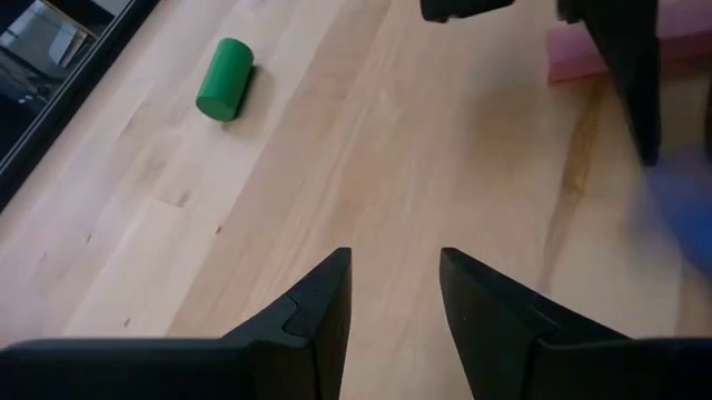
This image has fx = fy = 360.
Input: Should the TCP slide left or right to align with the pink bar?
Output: I'd say right.
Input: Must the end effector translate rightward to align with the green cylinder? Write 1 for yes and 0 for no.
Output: 0
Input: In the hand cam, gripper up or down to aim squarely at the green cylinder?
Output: Go up.
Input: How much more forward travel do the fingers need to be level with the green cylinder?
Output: Something like 19.9 centimeters.
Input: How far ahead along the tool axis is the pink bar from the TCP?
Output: 8.6 centimeters ahead.
